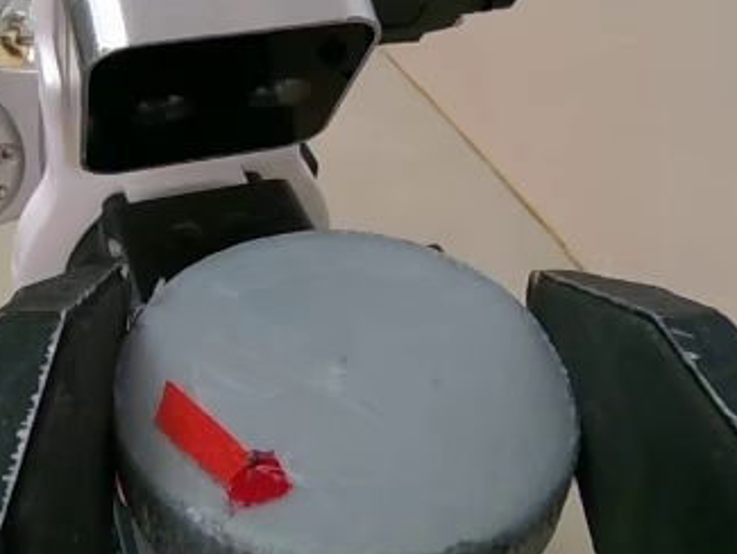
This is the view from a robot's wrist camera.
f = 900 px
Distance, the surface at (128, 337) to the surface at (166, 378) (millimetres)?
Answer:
9 mm
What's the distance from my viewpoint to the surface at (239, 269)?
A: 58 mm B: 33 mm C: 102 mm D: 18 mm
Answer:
C: 102 mm
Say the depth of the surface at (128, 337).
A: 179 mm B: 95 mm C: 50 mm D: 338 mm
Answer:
B: 95 mm
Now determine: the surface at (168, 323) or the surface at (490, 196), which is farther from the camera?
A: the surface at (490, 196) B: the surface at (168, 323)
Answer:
A: the surface at (490, 196)
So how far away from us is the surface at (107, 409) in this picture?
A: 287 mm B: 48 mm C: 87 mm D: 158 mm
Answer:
C: 87 mm
